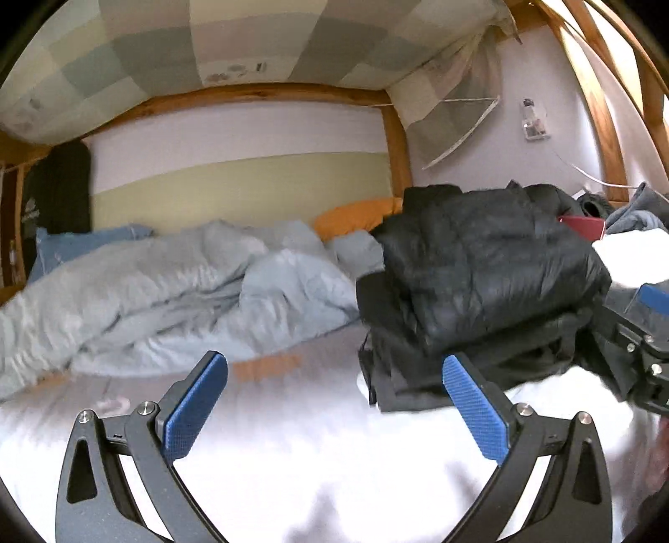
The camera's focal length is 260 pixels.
What's farther from the viewpoint: pixel column 324, row 239 or pixel column 414, row 365?
Pixel column 324, row 239 is the farther one.
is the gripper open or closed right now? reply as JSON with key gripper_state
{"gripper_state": "open"}
Need depth of the pale blue duvet at column 167, row 293 from the camera.
Depth: 54.6 cm.
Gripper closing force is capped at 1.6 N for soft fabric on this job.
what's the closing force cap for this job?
1.6 N
farther from camera: pixel column 323, row 69 than pixel column 380, row 351? (yes/no)
Yes.
please estimate depth for the white sheet at column 292, row 460
21.2 cm or so.
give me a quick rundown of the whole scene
It's a bed with a white sheet in a nook with wooden framing and checked fabric hanging overhead. A rumpled pale grey-blue cover lies on the left, and a pile of dark clothing with a puffy black jacket sits on the right. Two black gripper fingers with blue pads reach in from the bottom.
